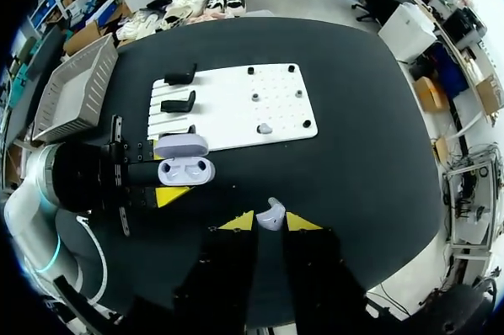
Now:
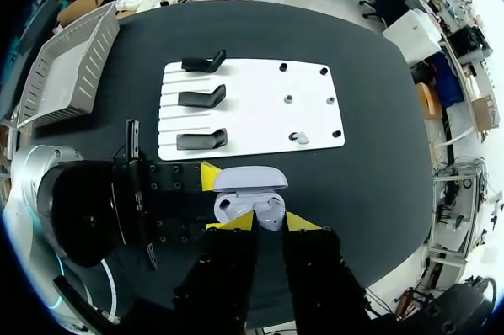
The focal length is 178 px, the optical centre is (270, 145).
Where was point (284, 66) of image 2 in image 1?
[251, 69]
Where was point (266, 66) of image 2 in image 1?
[236, 72]
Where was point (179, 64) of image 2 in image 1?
[163, 80]
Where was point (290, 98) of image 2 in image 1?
[256, 96]
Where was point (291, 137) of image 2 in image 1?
[258, 130]
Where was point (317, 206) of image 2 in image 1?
[292, 197]
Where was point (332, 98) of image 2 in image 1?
[300, 91]
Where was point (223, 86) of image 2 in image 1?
[193, 91]
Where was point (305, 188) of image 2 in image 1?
[277, 178]
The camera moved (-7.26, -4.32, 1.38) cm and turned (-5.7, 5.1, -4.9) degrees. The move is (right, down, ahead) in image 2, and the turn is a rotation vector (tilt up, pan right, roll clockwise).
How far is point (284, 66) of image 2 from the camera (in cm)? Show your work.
In image 1: (251, 69)
Lens distortion: too large to triangulate
Estimated depth ≈ 27.8 cm
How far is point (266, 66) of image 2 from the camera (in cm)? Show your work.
In image 1: (236, 72)
Lens distortion: too large to triangulate
Estimated depth ≈ 27.8 cm
